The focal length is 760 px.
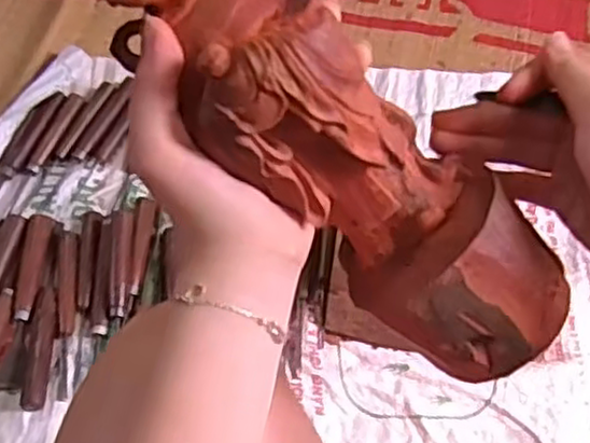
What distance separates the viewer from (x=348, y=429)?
68.9cm

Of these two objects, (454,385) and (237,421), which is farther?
(454,385)

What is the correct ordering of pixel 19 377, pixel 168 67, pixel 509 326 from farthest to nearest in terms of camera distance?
1. pixel 19 377
2. pixel 509 326
3. pixel 168 67

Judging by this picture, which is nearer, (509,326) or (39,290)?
(509,326)

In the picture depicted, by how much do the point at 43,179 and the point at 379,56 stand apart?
0.410 metres

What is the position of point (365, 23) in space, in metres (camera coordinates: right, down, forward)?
(0.086, -0.242, 0.934)

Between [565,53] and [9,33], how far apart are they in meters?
0.761

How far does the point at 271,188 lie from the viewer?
31.1 cm

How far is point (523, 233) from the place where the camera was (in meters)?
0.331

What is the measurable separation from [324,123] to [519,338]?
0.127 metres

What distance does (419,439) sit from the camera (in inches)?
26.98

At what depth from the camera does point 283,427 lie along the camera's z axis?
0.369 meters

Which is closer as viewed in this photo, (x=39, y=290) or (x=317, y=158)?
(x=317, y=158)

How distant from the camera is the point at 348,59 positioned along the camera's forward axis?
0.968 ft

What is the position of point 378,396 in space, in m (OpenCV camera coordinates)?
(0.078, 0.162, 0.707)

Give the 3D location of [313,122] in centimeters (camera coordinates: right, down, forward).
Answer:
(0.7, -3.8, 29.2)

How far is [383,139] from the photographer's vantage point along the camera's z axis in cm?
32.0

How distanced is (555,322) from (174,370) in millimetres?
167

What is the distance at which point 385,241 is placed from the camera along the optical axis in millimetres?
340

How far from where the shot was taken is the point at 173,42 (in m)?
0.289

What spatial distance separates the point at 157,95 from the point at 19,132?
589mm

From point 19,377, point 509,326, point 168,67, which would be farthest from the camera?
point 19,377

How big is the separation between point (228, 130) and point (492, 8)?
2.458ft
